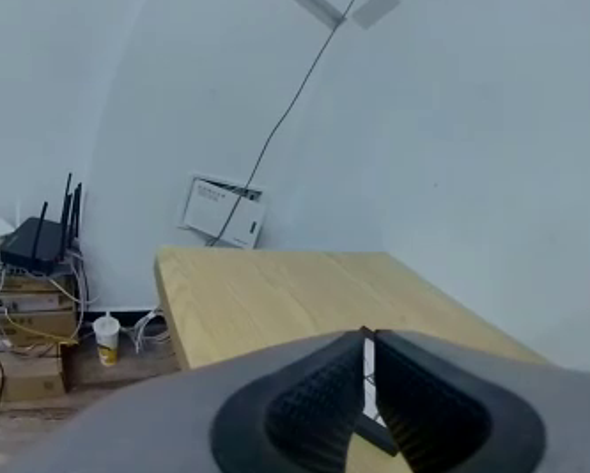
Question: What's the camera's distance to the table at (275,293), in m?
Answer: 0.409 meters

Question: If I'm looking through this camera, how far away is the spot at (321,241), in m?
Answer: 0.996 meters

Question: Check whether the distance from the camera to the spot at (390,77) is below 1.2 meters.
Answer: yep

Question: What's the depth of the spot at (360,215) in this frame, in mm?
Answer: 852 millimeters

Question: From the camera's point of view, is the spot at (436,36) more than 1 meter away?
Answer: nope

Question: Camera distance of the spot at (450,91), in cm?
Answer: 59.8 centimeters

